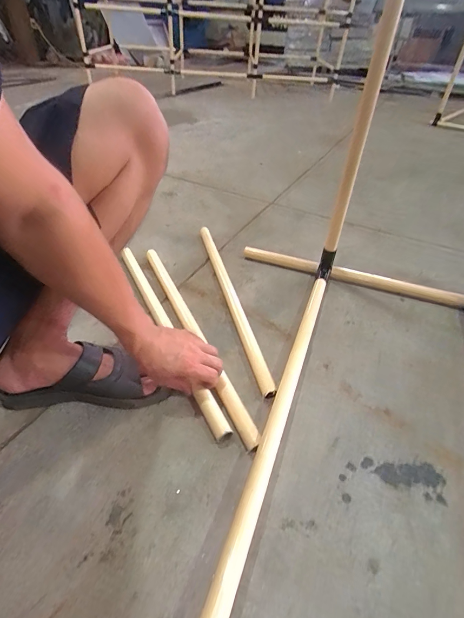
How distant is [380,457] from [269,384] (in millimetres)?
205

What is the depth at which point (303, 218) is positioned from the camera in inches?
43.83

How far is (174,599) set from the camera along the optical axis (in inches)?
14.65

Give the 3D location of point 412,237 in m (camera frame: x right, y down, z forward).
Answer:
(0.583, -0.230, 1.058)

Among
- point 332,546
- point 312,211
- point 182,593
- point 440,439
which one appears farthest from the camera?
point 312,211

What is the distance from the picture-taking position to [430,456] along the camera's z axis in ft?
1.69

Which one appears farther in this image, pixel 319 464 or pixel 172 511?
pixel 319 464

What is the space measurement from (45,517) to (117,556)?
0.367 feet

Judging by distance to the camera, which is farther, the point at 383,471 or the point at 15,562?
the point at 383,471

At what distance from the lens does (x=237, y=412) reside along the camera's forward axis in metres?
0.53

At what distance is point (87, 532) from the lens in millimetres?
416

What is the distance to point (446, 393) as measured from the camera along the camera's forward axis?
60.3cm

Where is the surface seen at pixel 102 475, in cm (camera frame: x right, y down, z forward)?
(-18.6, 23.9, 47.0)

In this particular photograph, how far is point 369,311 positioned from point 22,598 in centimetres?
74.6

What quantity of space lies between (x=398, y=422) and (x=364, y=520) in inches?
7.03

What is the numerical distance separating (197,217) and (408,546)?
0.96 metres

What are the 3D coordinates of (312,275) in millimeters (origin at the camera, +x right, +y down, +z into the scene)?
(210, -86, 849)

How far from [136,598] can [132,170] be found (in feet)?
1.70

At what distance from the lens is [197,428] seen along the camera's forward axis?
52.3 centimetres

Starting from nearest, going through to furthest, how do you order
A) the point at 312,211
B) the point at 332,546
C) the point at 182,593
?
the point at 182,593, the point at 332,546, the point at 312,211

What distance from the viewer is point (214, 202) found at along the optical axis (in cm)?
119.2

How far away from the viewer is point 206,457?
1.613ft

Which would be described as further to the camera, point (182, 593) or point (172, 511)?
point (172, 511)
